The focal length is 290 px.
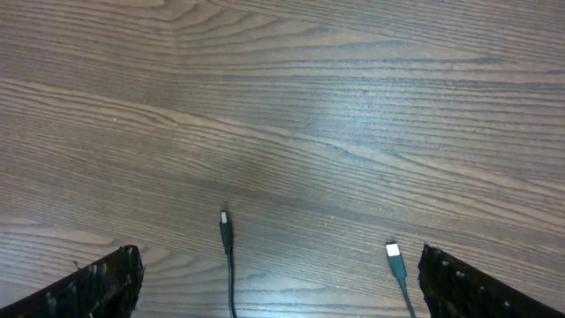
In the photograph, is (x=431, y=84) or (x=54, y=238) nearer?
(x=431, y=84)

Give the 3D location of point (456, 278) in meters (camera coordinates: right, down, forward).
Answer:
(0.046, 0.031, 0.075)

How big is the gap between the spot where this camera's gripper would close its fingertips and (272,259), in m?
0.243

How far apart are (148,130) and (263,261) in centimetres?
19.8

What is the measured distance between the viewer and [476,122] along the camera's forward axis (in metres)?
0.307

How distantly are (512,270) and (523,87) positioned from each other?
0.199 m

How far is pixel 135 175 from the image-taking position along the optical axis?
0.329 m

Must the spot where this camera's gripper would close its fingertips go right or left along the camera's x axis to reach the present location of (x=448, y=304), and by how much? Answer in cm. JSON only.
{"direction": "right", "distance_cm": 4.7}

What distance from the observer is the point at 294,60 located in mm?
314

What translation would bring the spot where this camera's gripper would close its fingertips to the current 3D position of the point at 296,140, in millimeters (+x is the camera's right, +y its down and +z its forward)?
(15, -55, 223)

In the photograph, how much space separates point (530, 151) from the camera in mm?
305

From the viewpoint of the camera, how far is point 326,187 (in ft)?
1.044

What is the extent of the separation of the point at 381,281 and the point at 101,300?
1.007ft

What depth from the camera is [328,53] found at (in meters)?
0.312

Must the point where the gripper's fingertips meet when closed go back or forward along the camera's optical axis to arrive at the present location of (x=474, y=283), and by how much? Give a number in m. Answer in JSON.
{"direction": "back", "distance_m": 0.026}

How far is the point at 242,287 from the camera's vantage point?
32.8 centimetres

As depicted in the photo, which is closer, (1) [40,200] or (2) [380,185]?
(2) [380,185]

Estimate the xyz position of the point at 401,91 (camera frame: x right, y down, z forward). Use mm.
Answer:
(128, -74, 310)

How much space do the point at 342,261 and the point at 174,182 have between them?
8.28 inches

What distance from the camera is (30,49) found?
33.1cm

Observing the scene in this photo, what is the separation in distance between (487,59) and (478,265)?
0.733ft

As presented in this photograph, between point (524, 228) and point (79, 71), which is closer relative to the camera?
point (524, 228)

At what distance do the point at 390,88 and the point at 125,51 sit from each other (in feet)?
0.984

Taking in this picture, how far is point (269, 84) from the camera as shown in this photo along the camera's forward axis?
31.7 centimetres

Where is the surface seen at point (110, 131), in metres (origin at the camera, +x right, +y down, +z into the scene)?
(-0.199, -0.033, 0.329)
